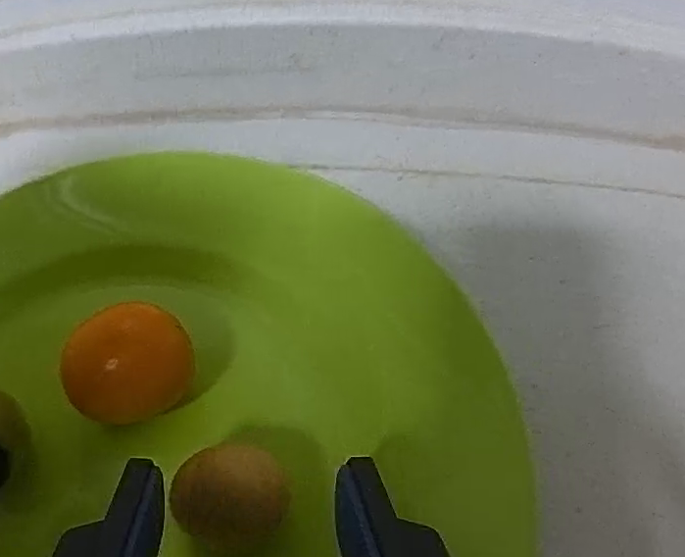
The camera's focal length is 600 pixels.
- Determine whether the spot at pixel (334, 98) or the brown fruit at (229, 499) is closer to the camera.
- The closer one is the brown fruit at (229, 499).
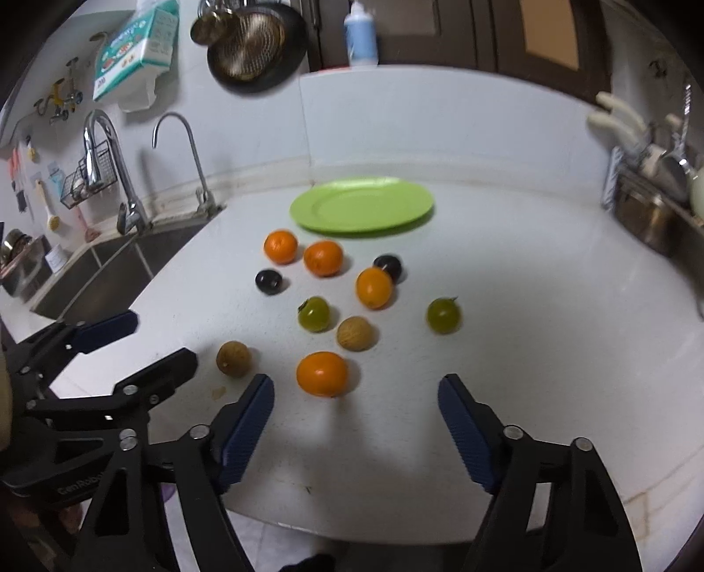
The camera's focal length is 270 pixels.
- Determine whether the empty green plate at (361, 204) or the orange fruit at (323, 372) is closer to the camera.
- The closer one is the orange fruit.
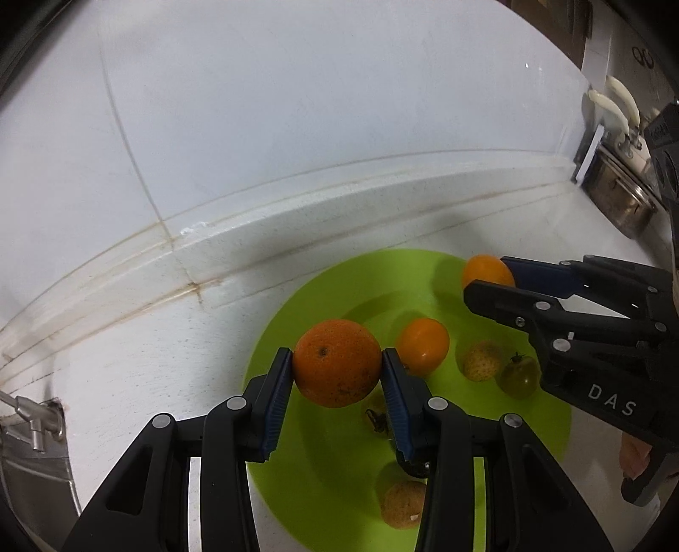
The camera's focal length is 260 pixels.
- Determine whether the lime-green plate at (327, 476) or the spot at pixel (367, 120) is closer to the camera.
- The closer one is the lime-green plate at (327, 476).
